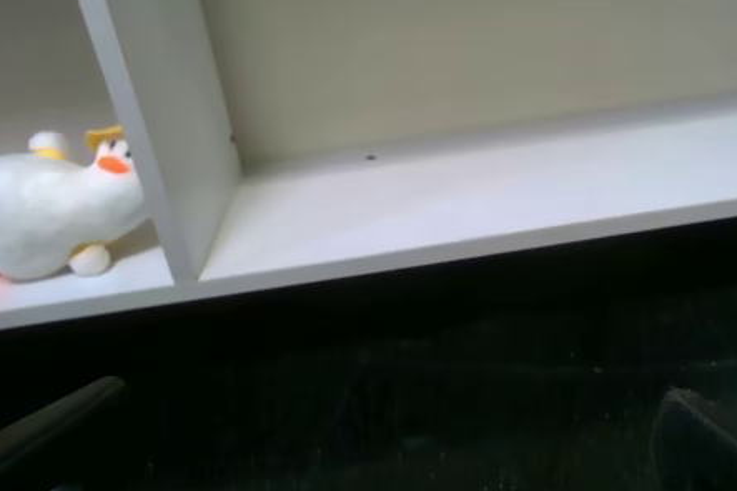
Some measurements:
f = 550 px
How far must I push the gripper forward so the fingertips line up with the white duck plush seen at x=44, y=205? (Unit: centimeters)
Answer:
Approximately 19.0 centimetres.
I need to line up with the white duck plush seen at x=44, y=205. How far sideways? (Unit: centimeters)
Answer:
19.7 centimetres left.
